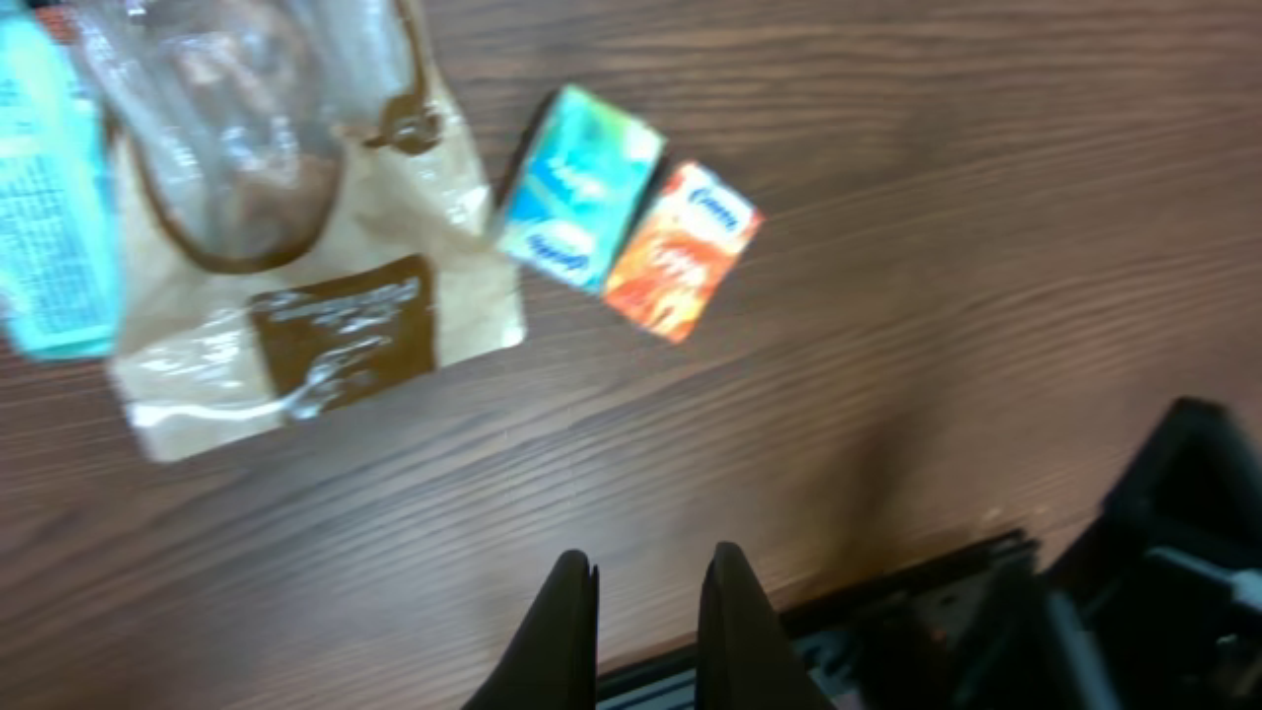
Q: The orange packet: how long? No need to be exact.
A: Looks like 75 mm.
